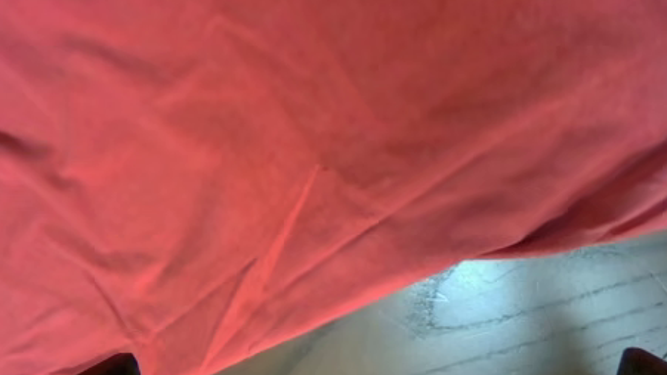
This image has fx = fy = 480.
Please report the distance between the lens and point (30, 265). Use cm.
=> 32.8cm.
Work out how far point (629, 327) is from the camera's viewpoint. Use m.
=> 0.248m.
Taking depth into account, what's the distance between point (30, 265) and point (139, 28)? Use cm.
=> 18.4cm.
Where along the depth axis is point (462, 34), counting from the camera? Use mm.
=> 212mm.
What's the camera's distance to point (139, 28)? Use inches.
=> 9.7in.
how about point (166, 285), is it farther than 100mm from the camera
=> Yes.
